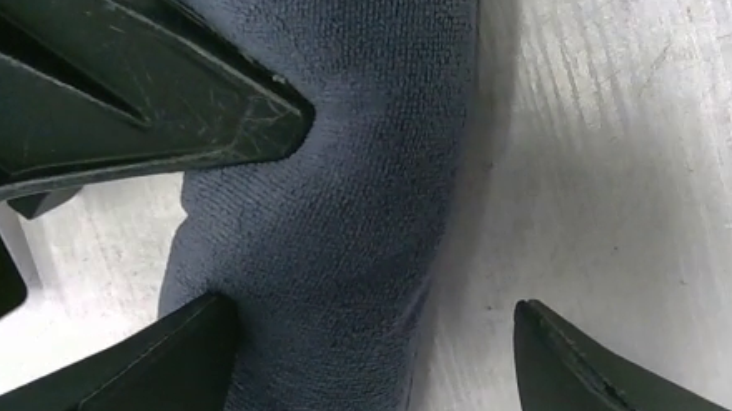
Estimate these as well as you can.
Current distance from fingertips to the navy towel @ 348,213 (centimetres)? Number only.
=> 2.7
